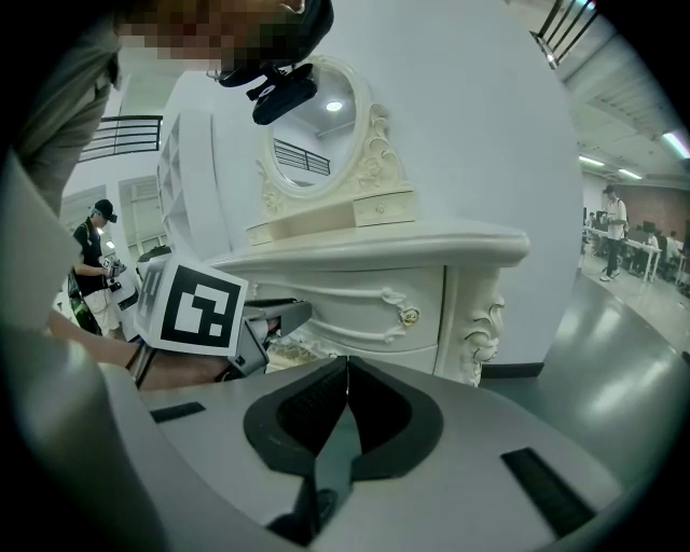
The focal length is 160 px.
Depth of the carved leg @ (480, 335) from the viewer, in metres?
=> 0.160 metres from the camera.
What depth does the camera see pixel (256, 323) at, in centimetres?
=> Estimated at 14.6 centimetres.
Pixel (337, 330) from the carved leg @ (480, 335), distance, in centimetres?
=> They're about 19.1 centimetres apart.
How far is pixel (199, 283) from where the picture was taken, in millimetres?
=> It's roughly 96 millimetres from the lens.
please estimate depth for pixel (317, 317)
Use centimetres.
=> About 25.3 centimetres.
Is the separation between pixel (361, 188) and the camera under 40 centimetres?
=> no
